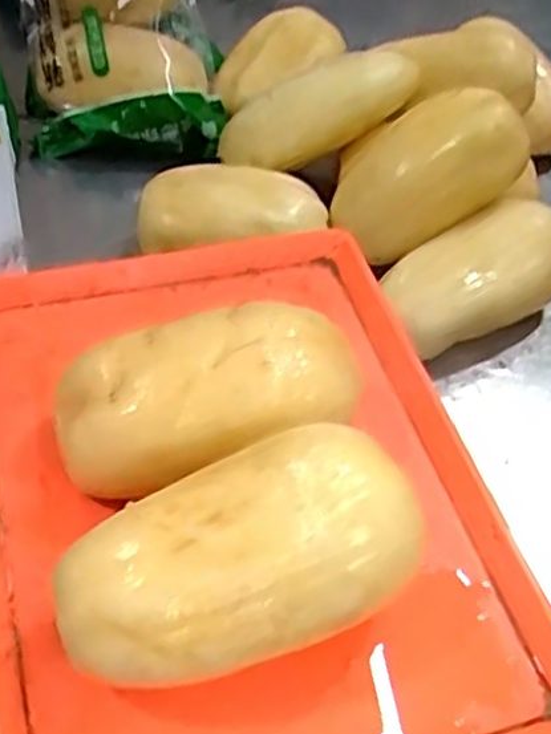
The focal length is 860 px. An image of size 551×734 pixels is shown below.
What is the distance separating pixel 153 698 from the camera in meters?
0.34

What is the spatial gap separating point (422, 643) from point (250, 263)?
23.5cm

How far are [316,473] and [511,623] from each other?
0.12m

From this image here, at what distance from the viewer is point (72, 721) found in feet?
1.08

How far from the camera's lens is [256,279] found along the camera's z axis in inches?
19.69

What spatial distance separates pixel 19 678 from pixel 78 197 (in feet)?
1.54

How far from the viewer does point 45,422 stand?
1.354 feet

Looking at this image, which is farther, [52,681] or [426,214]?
[426,214]

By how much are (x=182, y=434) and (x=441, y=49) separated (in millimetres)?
482

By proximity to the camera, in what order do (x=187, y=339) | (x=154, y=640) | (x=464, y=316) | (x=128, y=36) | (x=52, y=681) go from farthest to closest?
(x=128, y=36) > (x=464, y=316) > (x=187, y=339) > (x=52, y=681) > (x=154, y=640)

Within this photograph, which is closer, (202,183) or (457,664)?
(457,664)

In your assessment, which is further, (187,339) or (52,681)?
(187,339)

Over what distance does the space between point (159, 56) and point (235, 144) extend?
10.6cm

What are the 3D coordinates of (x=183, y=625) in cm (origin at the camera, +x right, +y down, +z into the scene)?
(-3.2, 9.0, 29.6)

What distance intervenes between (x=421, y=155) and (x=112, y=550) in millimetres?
408

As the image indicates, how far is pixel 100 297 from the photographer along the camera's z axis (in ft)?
1.55

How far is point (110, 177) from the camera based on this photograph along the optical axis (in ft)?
2.38

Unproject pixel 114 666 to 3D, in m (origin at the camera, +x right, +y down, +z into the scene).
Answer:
(-0.056, 0.104, 0.295)

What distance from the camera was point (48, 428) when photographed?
16.21 inches

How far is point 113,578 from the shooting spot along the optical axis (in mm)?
303

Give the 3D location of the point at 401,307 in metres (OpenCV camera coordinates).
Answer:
(0.083, -0.040, 0.583)

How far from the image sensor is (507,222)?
634 millimetres

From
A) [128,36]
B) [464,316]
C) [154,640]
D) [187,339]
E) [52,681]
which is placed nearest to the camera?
[154,640]
